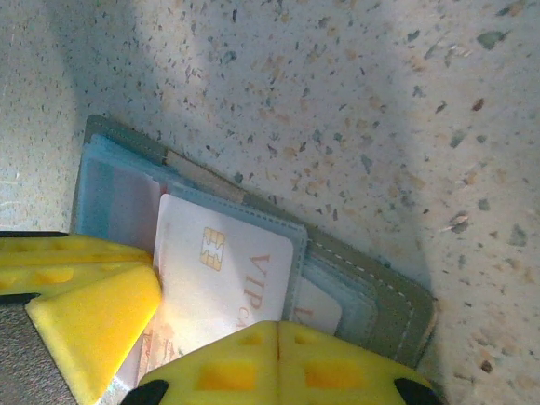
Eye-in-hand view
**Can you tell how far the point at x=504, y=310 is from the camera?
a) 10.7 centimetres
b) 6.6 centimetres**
b

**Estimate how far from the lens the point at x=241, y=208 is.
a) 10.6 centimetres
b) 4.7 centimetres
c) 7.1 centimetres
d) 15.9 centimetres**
a

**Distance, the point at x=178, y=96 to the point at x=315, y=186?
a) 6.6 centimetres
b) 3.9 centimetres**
a

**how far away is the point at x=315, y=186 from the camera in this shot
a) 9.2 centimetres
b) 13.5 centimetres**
a

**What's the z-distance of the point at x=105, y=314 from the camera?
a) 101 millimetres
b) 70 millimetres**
a

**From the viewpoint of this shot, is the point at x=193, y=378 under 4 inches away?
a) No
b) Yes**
b

